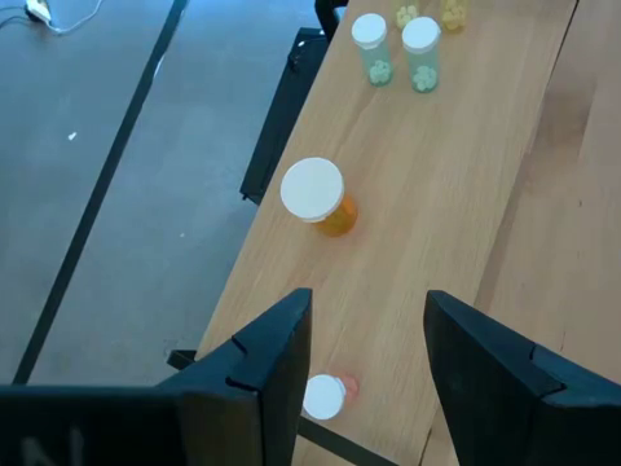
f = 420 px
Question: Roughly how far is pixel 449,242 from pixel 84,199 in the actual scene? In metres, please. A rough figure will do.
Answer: 1.63 metres

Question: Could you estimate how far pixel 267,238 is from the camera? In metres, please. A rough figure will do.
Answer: 0.36 metres

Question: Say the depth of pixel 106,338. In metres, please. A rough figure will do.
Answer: 1.43 metres

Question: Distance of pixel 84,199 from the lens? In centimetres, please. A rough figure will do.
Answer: 163 centimetres

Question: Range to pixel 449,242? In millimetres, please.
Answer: 317 millimetres

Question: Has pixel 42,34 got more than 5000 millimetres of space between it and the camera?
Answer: no

